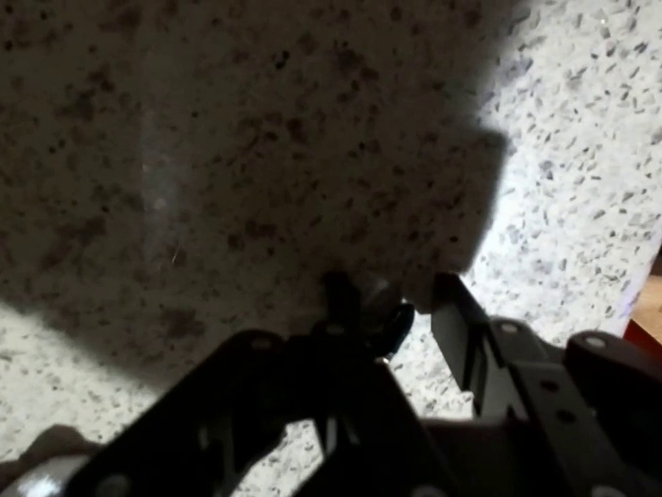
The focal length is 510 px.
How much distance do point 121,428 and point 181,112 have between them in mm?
122

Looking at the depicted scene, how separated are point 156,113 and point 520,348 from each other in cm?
11.6

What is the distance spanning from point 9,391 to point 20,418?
13mm

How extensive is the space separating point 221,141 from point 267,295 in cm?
5.4

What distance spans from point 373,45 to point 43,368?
6.08 inches

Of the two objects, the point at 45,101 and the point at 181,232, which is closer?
the point at 45,101

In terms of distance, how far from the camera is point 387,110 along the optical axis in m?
0.151

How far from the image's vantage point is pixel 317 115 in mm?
149

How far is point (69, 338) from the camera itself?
0.170 m

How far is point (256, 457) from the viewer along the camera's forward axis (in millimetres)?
116

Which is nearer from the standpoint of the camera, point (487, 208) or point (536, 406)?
point (536, 406)

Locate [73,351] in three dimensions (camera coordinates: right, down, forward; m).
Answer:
(-0.091, 0.036, 0.172)

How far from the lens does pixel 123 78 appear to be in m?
0.139

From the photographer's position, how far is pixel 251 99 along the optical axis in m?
0.145

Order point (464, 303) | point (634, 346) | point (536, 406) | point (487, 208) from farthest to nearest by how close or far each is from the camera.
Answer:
1. point (487, 208)
2. point (464, 303)
3. point (634, 346)
4. point (536, 406)

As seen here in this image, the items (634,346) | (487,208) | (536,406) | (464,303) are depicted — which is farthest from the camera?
(487,208)

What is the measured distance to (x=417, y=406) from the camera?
201 mm

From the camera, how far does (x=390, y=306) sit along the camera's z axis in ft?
0.583

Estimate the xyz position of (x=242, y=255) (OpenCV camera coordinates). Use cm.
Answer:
(-2.9, 0.2, 16.5)

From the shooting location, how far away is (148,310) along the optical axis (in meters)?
0.170

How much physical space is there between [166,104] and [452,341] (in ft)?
0.351

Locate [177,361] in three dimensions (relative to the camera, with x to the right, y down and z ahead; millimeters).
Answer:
(-55, 41, 179)

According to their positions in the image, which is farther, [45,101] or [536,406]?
[45,101]
